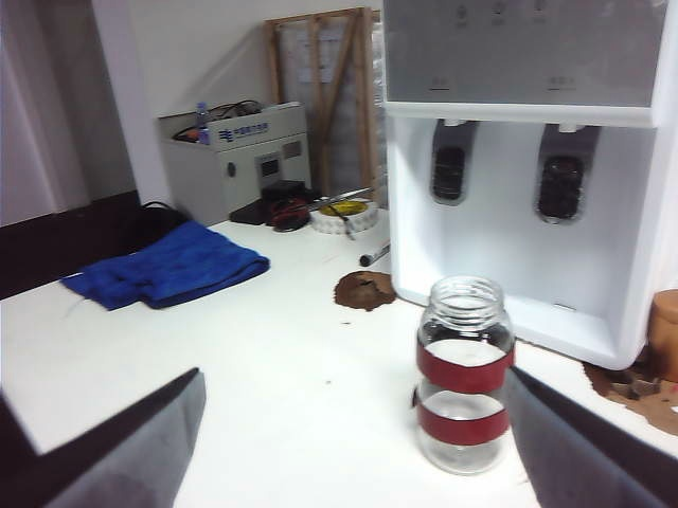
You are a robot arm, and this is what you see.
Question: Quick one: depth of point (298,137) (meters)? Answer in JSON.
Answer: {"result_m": 2.37}

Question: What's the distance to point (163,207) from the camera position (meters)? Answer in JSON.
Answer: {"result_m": 2.32}

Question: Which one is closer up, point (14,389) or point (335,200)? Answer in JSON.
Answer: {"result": "point (14,389)"}

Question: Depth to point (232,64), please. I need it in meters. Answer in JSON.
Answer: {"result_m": 2.40}

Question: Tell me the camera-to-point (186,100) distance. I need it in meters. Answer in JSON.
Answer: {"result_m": 2.29}

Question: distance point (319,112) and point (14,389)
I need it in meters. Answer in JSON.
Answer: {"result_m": 2.21}

